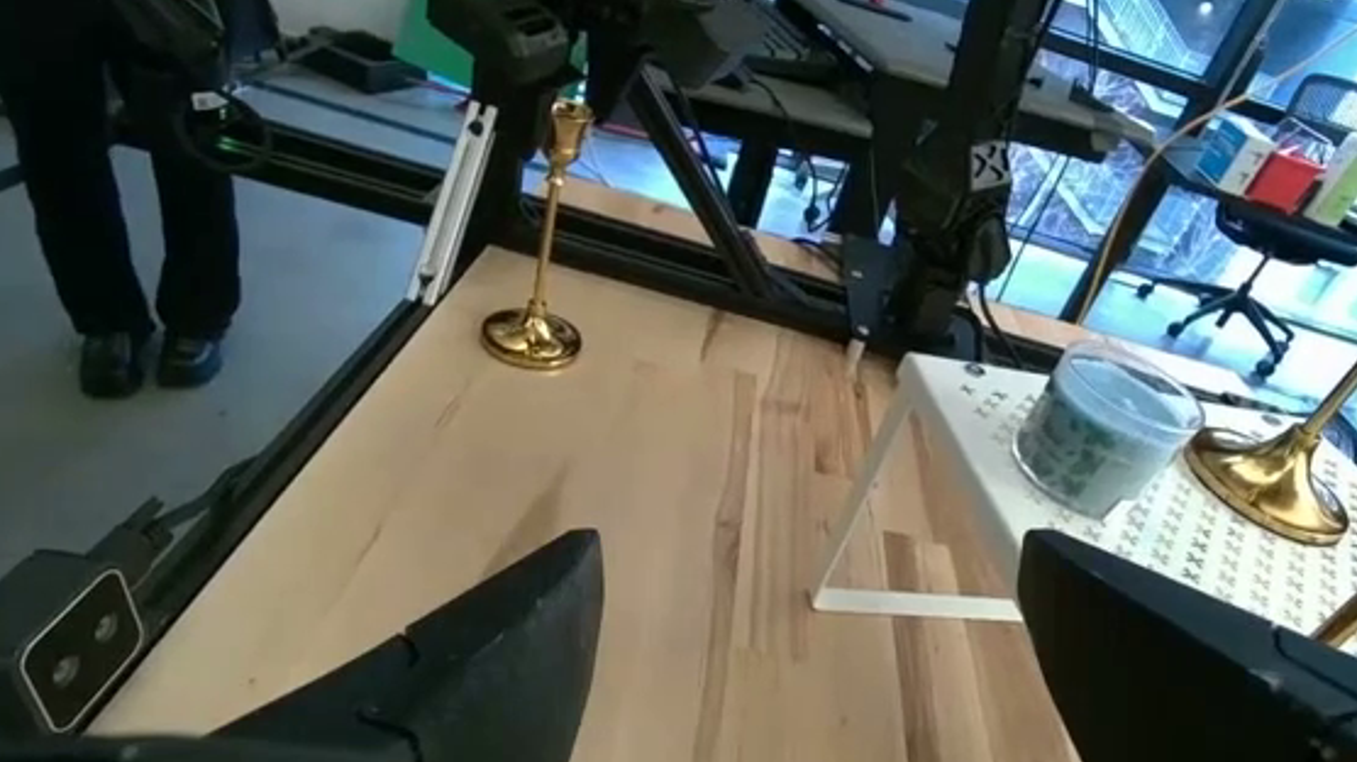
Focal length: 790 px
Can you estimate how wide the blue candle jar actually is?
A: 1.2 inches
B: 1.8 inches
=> B
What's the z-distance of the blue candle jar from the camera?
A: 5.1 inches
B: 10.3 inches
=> B
